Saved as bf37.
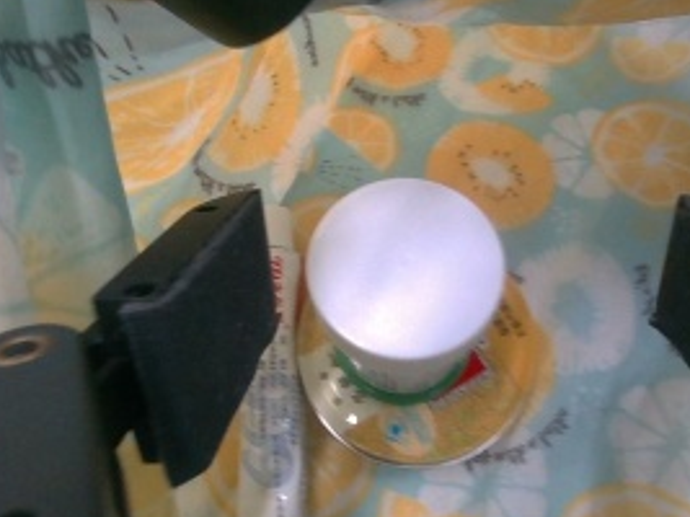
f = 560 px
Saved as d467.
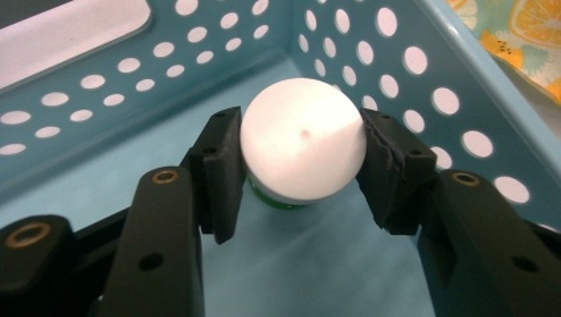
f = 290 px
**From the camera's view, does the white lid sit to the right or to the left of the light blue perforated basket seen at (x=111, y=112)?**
right

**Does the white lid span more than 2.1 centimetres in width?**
yes

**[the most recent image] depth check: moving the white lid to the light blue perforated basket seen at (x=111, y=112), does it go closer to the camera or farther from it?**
farther

